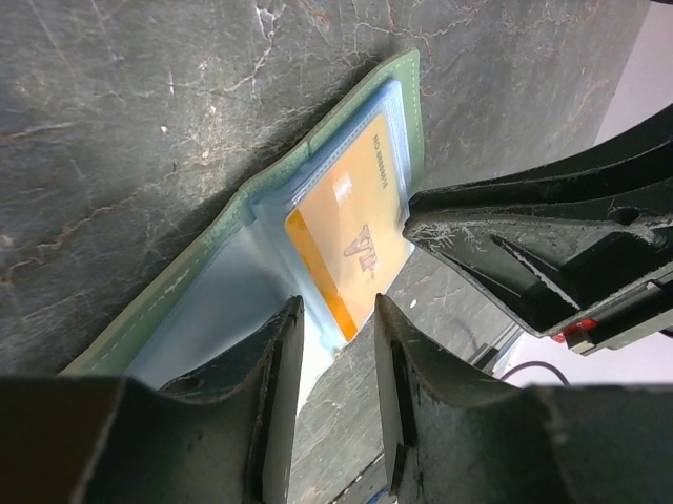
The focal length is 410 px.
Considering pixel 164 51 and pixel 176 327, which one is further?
pixel 176 327

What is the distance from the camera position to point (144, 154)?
0.310 feet

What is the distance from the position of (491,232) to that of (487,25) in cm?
10.7

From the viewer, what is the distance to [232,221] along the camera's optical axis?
0.394ft

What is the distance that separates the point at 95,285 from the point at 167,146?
3.7cm

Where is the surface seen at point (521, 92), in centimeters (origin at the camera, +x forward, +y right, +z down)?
(27.1, 11.8, -10.6)

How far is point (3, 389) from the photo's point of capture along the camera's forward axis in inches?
1.32

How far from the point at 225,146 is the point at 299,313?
0.057 metres

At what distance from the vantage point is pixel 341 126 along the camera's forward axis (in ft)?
0.440

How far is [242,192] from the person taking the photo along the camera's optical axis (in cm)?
11.9

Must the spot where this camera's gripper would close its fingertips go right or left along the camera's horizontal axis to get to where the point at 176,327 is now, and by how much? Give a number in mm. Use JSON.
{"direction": "left", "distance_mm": 46}

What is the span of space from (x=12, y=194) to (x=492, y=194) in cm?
16.2

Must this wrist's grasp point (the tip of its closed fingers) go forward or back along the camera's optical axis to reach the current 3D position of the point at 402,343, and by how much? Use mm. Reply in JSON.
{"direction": "back", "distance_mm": 48}

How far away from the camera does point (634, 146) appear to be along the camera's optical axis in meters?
0.165

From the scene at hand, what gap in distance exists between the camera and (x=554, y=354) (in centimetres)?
71.2

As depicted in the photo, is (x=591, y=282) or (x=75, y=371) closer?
(x=75, y=371)

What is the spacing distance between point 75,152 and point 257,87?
4.9cm

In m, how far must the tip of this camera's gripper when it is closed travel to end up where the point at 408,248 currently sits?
0.063

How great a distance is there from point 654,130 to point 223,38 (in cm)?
16.9

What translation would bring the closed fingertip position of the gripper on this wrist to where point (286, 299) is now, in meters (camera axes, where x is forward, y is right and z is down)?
(0.001, -0.018, -0.003)

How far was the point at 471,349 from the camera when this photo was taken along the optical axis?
458 millimetres

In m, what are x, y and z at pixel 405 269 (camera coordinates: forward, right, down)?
(0.233, 0.035, 0.009)

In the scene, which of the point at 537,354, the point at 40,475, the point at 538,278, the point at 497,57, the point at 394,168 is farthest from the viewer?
the point at 537,354

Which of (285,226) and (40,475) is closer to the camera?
(40,475)

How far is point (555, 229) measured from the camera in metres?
0.162

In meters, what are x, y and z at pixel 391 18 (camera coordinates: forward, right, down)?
(0.142, 0.017, -0.082)

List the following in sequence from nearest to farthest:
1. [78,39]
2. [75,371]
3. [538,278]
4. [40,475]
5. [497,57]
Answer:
[40,475], [78,39], [75,371], [538,278], [497,57]
